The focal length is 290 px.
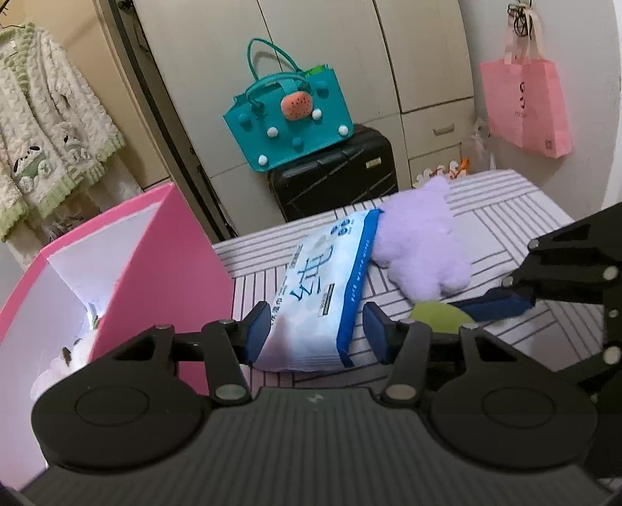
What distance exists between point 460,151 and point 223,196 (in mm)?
915

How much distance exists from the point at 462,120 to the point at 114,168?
1.293 m

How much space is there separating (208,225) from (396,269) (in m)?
1.102

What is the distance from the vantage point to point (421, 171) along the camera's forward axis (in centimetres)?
104.6

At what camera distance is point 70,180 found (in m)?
0.580

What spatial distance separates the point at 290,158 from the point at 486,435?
745mm

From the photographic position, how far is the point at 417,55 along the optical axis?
773 millimetres

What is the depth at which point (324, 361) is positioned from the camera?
14.1cm

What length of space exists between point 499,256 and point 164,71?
906mm

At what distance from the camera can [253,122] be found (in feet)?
2.141

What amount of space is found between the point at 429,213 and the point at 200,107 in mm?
796

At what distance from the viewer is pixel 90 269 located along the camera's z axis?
0.222 metres

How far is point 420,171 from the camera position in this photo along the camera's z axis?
1044mm

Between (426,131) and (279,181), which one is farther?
(426,131)

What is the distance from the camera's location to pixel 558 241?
112 mm

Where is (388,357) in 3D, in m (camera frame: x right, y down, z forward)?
(0.030, 0.045, 0.105)

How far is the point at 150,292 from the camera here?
0.422ft

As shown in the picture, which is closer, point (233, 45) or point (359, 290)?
point (359, 290)

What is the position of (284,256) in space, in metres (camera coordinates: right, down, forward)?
(-0.026, 0.014, 0.261)

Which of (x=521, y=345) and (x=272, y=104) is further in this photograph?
(x=272, y=104)

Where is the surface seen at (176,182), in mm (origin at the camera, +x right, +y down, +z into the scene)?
(-518, -223, 1002)

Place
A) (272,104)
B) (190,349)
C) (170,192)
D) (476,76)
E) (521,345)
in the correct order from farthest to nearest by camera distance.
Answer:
(476,76) > (272,104) > (170,192) > (521,345) > (190,349)

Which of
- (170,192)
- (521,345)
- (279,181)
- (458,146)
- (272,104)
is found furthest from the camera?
(458,146)
